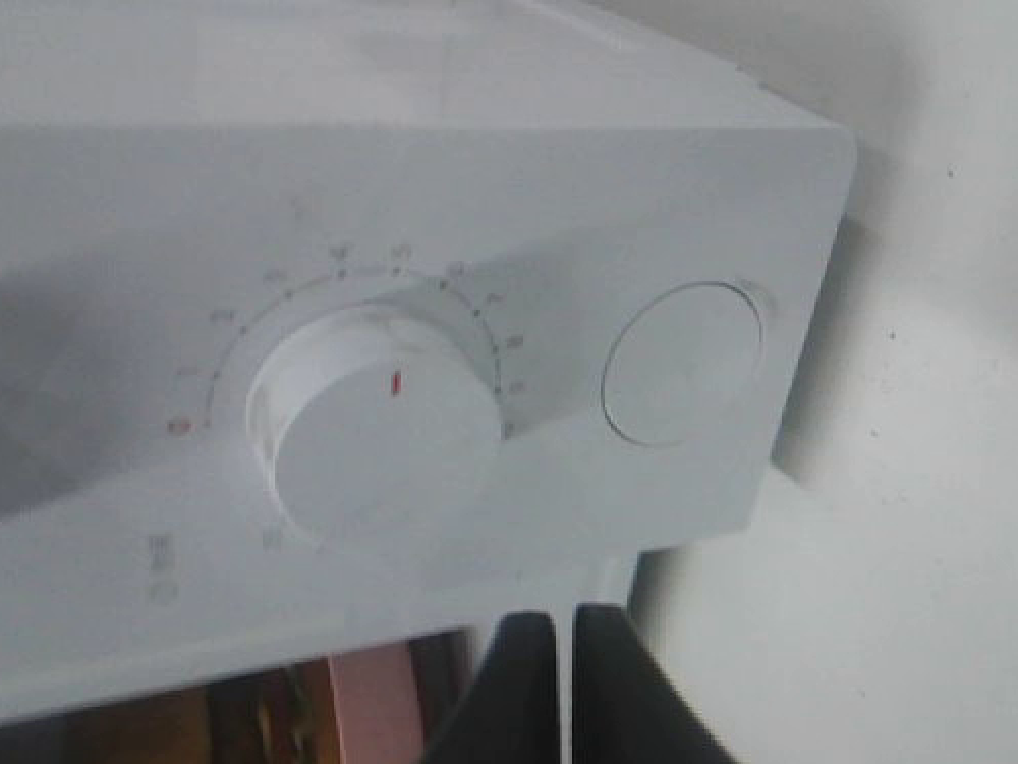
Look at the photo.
What does the round button near (683, 365) measure across in cm?
=> 3.5 cm
Work out how far the round button near (683, 365) is from the camera's viewpoint. Report lengths in cm.
=> 19.3 cm
